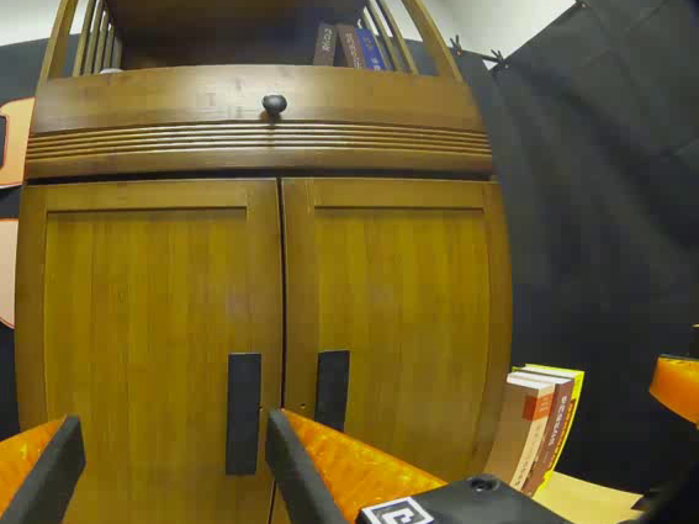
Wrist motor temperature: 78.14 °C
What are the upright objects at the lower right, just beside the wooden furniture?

Books

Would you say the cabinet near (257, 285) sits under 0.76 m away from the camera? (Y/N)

Y

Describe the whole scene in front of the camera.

A wooden cabinet with two closed doors, a drawer and an open shelf on top stands in front of a dark cloth backdrop. Books are on the upper shelf, and more books stand to the right of the cabinet. Orange and black gripper fingers reach in from the bottom of the view.

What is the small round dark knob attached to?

The front of the drawer

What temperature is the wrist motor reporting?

The wrist motor is reporting 78.14 °C.

